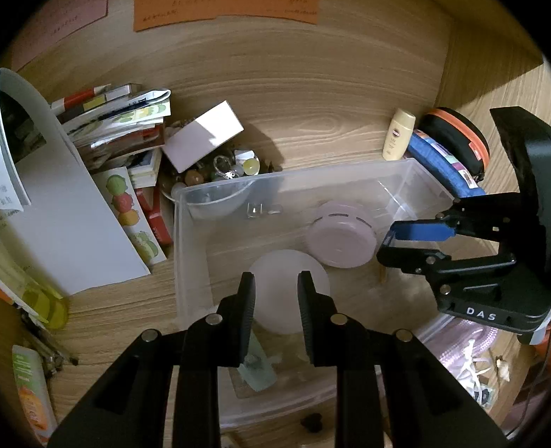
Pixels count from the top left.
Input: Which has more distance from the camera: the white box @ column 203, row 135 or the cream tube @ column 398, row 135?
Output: cream tube
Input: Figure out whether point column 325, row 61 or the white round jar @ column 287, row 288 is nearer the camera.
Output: white round jar @ column 287, row 288
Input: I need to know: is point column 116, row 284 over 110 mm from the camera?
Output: Yes
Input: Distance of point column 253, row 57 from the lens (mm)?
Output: 189
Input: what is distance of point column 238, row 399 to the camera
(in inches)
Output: 4.7
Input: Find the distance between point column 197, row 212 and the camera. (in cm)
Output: 18.6
